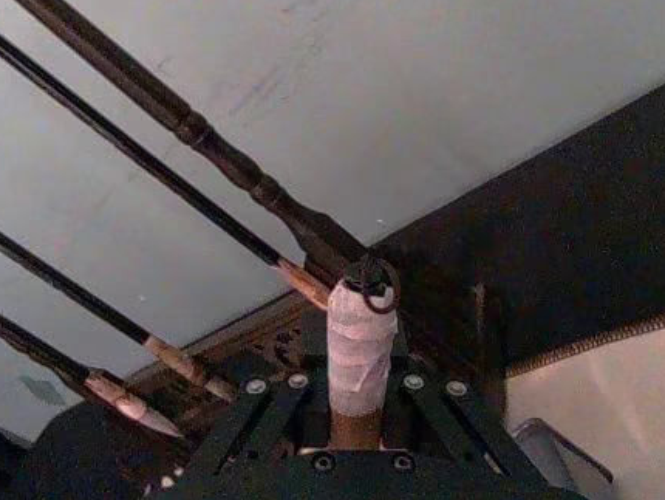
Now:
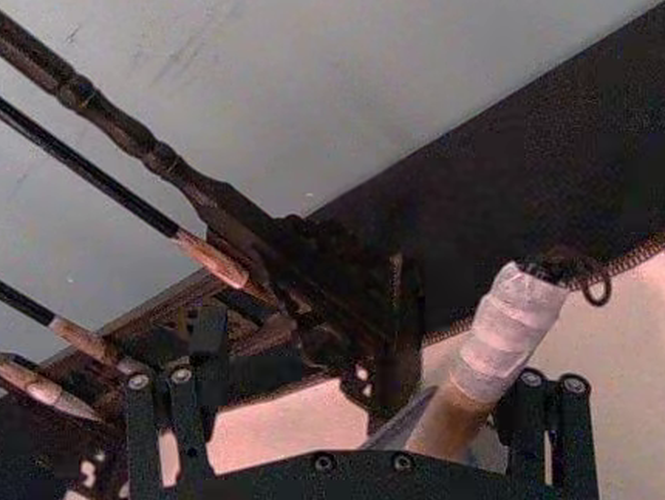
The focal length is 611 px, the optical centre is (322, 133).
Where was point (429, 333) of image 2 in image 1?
[513, 364]
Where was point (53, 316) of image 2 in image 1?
[148, 335]
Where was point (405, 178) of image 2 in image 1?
[480, 208]
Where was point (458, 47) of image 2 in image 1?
[536, 79]
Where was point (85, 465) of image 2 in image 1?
[165, 479]
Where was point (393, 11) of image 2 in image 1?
[472, 45]
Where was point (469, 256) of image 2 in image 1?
[551, 287]
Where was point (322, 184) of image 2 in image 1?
[394, 211]
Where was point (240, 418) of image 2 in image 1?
hidden
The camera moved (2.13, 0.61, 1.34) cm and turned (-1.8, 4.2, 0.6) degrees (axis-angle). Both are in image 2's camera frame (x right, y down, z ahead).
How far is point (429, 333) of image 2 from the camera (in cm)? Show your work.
In image 1: (513, 364)
Lens distortion: small
Corrected for the turn = (513, 364) rotated by (1.8, -4.2, -0.6) degrees = (465, 336)
Shift in x = 465 − 429 = 36 px
Pixels from centre = 465 − 322 = 143 px
Depth = (focal length × move right − pixels from centre × move ahead) ÷ shift = (611 × 2.13 − 143 × 1.34) ÷ 36 = (1301.43 − 191.62) ÷ 36 = 1109.81 ÷ 36 = 30.8 cm
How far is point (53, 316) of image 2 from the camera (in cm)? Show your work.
In image 1: (148, 335)
Lens distortion: small
Corrected for the turn = (148, 335) rotated by (1.8, -4.2, -0.6) degrees = (103, 320)
Shift in x = 103 − 53 = 50 px
Pixels from centre = 103 − 322 = -219 px
Depth = (focal length × move right − pixels from centre × move ahead) ÷ shift = (611 × 2.13 − (-219) × 1.34) ÷ 50 = (1301.43 − (-293.46)) ÷ 50 = 1594.89 ÷ 50 = 31.9 cm
